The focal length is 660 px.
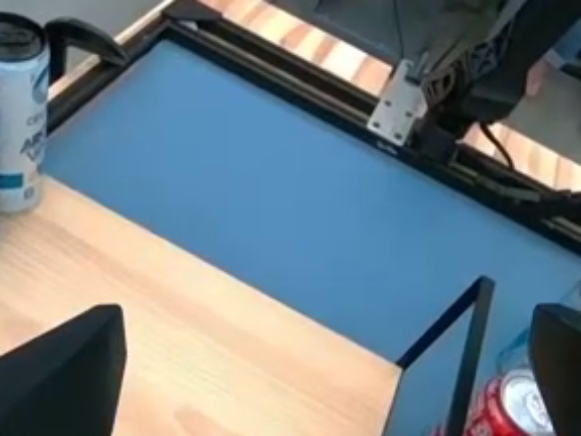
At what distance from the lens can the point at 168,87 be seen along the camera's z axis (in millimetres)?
794

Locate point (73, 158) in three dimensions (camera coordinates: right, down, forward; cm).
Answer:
(-22.5, -6.1, 66.8)

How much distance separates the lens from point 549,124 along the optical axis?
8.533 ft

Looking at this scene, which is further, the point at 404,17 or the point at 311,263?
the point at 404,17

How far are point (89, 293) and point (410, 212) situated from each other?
412mm

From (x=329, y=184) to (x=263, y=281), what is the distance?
0.18m

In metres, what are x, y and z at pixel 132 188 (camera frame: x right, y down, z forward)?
(-0.163, -0.030, 0.666)

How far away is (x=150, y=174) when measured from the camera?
688mm

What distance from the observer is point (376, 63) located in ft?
3.25

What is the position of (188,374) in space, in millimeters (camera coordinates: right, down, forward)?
(-78, 119, 493)

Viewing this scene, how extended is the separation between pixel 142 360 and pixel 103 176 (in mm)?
245

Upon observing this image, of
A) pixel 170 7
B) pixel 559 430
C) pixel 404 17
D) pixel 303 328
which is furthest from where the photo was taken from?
pixel 404 17

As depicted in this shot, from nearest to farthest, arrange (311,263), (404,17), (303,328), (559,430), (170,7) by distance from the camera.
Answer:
1. (559,430)
2. (303,328)
3. (311,263)
4. (170,7)
5. (404,17)

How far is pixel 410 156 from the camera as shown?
2.742 feet

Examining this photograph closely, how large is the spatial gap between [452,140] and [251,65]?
27.7 centimetres

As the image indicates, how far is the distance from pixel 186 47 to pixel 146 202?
290 millimetres

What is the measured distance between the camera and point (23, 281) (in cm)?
49.8

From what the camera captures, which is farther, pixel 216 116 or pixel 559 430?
pixel 216 116

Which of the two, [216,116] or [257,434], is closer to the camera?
[257,434]

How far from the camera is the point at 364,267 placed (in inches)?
27.57

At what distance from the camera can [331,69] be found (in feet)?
3.05

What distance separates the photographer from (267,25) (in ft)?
3.12

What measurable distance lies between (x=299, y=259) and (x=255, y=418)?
0.22 m
